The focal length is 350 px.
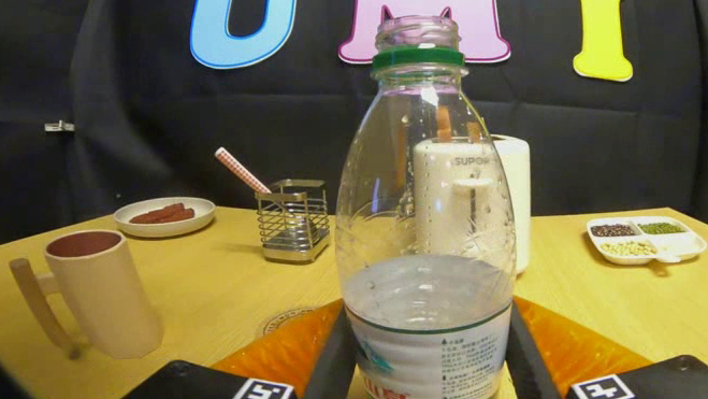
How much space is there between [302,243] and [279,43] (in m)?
0.500

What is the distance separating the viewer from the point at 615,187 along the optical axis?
0.587 metres

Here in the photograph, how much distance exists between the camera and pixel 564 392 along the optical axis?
70 millimetres

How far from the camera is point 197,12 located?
0.706 m

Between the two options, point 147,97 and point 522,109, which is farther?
point 147,97

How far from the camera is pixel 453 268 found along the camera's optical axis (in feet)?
0.341

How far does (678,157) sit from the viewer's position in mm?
536

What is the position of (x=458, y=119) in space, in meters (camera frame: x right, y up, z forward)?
(0.033, 0.029, 0.106)

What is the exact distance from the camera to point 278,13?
0.655m

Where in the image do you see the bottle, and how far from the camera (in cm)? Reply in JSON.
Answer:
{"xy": [427, 264], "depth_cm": 10.5}

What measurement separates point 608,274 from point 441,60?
0.345m

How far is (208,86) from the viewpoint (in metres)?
0.738

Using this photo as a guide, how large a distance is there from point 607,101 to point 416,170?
690mm

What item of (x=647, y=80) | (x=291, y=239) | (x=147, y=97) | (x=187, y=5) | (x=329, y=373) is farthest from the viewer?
(x=147, y=97)

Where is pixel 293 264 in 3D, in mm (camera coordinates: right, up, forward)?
(-77, -91, 427)

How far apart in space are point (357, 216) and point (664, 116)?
80.2 cm

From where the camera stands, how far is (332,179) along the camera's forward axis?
70.5cm

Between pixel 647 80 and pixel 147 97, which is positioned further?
pixel 147 97
